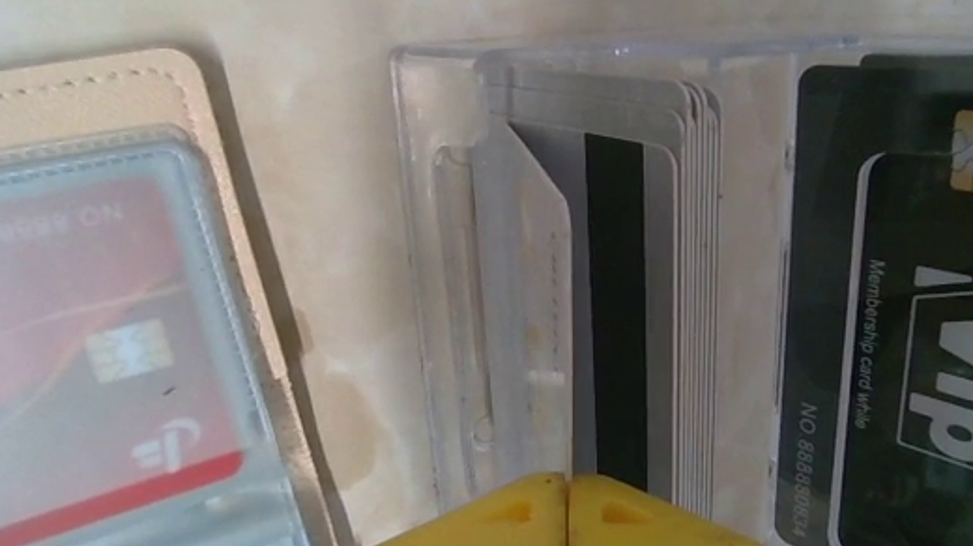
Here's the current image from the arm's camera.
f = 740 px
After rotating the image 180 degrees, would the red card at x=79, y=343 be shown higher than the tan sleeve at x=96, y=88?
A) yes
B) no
A
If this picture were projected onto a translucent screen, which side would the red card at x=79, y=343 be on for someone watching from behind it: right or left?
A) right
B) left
A
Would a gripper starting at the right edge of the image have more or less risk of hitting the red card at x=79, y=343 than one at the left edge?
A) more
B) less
B
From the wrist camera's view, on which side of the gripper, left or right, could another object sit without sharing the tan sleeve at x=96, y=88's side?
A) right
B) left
A
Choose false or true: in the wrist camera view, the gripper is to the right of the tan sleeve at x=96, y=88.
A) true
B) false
A
